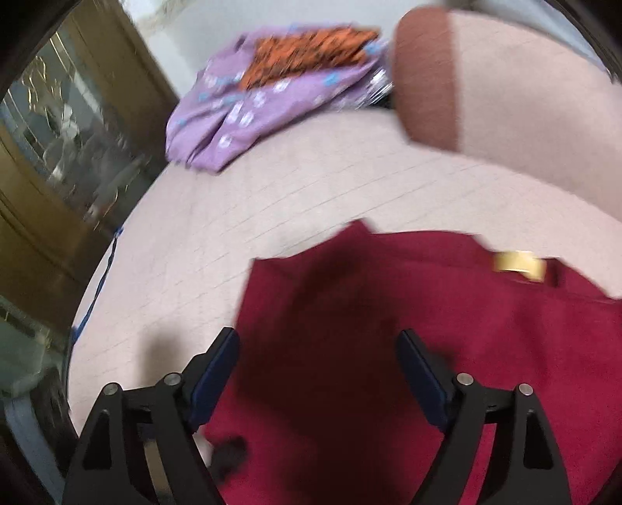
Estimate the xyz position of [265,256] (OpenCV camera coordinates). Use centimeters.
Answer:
(-4.9, -0.9, 23.2)

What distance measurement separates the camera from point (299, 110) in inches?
11.88

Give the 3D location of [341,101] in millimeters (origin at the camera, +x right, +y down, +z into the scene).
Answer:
(41, -260, 311)

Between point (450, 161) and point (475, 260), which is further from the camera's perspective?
point (450, 161)

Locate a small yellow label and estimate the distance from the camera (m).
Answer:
(519, 264), 0.138 m

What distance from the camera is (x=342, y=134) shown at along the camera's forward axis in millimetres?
298

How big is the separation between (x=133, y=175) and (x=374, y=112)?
0.835m

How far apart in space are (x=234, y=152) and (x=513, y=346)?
0.408 m

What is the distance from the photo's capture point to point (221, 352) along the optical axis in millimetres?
91

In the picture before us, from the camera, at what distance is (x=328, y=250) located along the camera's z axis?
0.187 metres

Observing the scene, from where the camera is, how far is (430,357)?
0.273 ft

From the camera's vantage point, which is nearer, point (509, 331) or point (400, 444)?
point (400, 444)

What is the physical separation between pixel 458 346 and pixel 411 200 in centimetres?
15.1

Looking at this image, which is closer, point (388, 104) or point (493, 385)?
point (493, 385)

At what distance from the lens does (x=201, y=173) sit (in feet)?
1.198

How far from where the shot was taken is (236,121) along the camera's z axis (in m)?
0.309

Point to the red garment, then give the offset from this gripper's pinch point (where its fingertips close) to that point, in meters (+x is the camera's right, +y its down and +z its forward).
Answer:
[427, 330], offset (0.072, 0.006, 0.012)

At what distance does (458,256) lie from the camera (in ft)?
0.536

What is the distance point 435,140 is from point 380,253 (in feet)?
0.731
